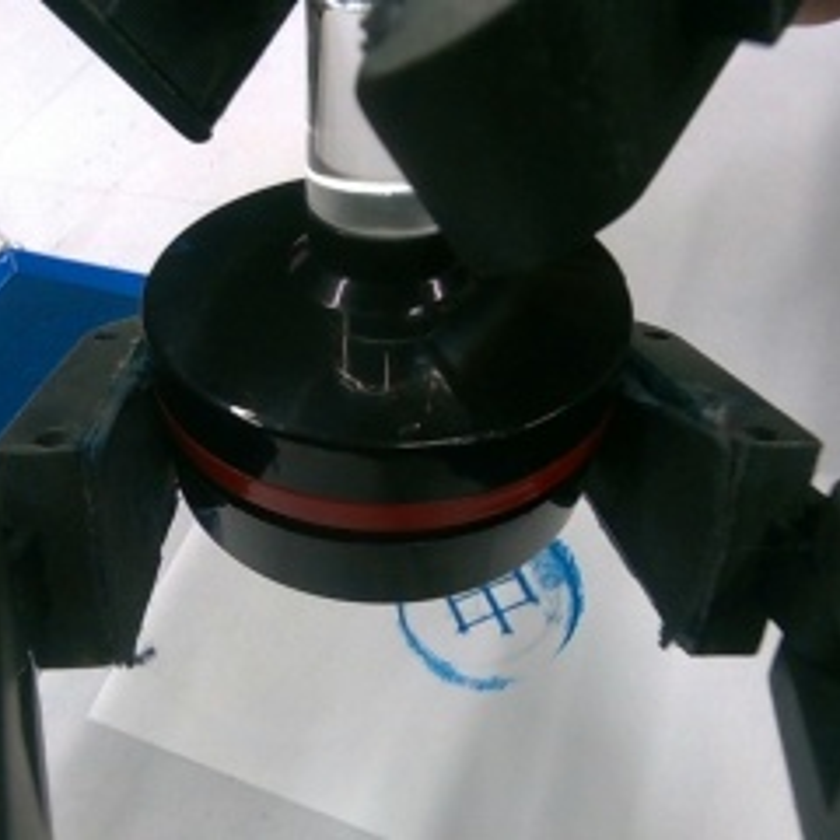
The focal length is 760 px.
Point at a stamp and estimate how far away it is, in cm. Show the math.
Location: (488, 635)
Edge pixels: (420, 660), (582, 592)
Apparent size = √((582 − 420)² + (660 − 592)²) = 176 px
True size ≈ 3.9 cm
Depth = focal length × true size ÷ apparent size = 760 × 3.9 ÷ 176 = 16.8 cm
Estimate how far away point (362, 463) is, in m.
0.067
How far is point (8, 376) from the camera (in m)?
0.216
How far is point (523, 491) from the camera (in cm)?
7.1
